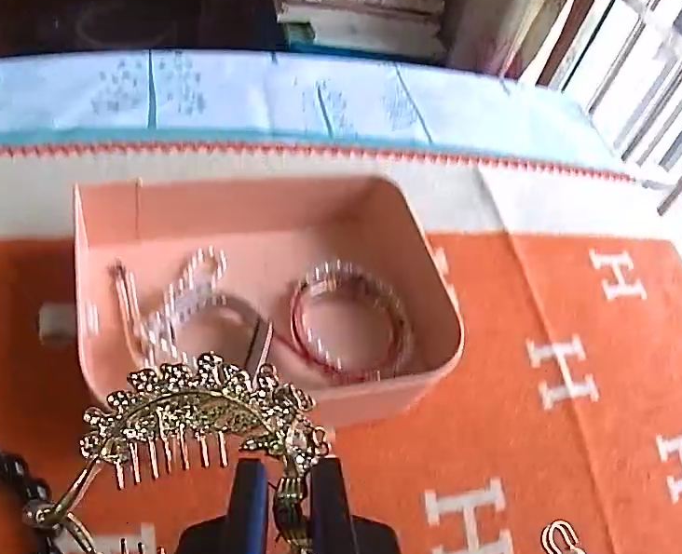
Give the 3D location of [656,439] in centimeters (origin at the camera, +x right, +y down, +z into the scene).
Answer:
(20.7, 10.0, 32.1)

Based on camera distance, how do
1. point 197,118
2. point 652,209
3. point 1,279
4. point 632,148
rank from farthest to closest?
point 632,148 → point 652,209 → point 197,118 → point 1,279

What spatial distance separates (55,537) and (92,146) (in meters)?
0.249

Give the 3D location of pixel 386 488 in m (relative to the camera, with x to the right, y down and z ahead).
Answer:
(0.023, 0.101, 0.262)

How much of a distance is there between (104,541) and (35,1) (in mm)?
1206

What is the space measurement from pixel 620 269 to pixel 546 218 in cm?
7.1

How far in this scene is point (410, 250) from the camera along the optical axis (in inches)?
12.19

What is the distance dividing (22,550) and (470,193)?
0.359 m

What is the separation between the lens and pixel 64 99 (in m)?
0.373

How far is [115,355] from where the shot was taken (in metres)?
0.264

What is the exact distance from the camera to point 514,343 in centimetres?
33.5

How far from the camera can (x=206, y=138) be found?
14.81 inches

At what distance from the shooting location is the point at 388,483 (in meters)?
0.264

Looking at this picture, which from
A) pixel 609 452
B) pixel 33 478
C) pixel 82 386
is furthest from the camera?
pixel 609 452

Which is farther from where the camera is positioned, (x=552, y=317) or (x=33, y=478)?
(x=552, y=317)

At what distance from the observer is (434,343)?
11.40 inches

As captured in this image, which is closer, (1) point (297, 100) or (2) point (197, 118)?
(2) point (197, 118)

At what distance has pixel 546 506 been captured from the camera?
276 millimetres

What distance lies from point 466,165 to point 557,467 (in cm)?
23.4

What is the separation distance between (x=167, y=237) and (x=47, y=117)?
5.87 inches

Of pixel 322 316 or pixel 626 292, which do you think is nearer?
pixel 322 316

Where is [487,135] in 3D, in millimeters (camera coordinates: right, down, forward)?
(124, -120, 462)

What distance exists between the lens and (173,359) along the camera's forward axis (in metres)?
0.264
